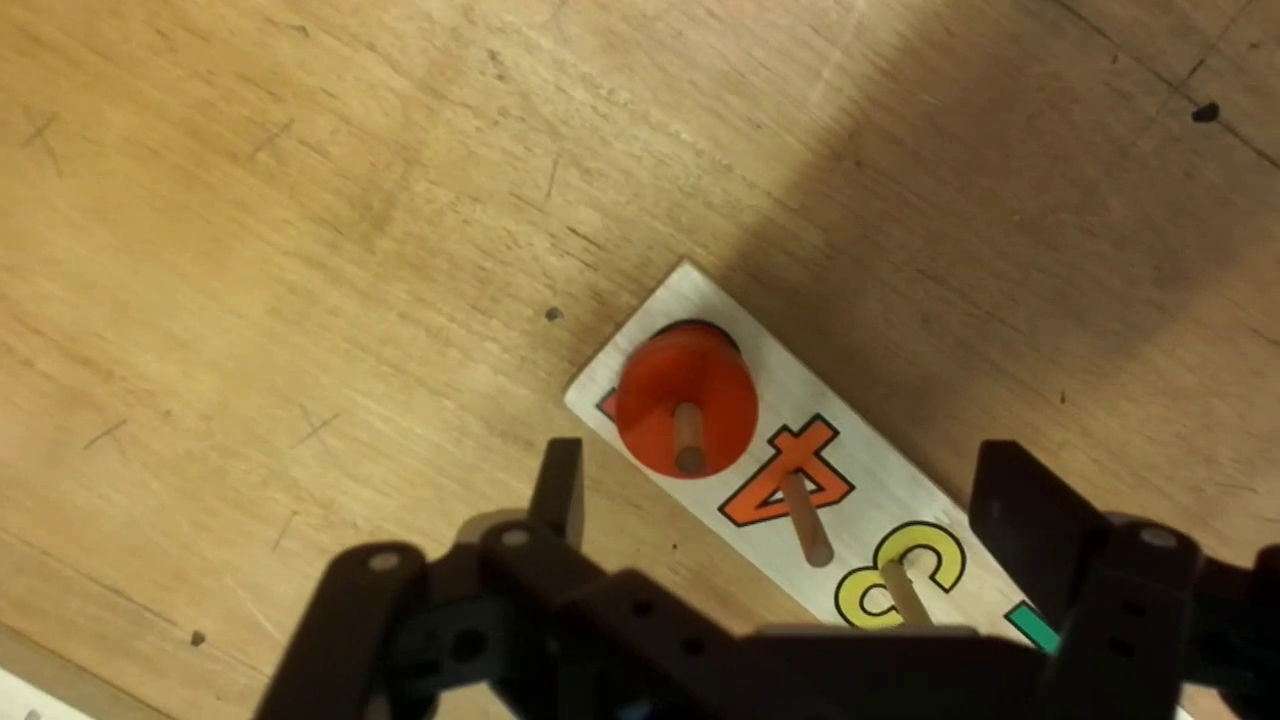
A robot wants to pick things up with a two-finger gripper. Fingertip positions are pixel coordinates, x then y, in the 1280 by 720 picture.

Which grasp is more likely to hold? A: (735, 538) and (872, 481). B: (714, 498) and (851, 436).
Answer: A

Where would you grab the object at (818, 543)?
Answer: [[756, 527], [851, 493]]

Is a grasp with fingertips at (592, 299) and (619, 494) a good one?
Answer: No

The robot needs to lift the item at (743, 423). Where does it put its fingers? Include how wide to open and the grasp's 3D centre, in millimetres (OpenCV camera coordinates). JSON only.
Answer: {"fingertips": [[580, 397], [794, 397]], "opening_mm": 60, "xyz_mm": [12, 9, 205]}

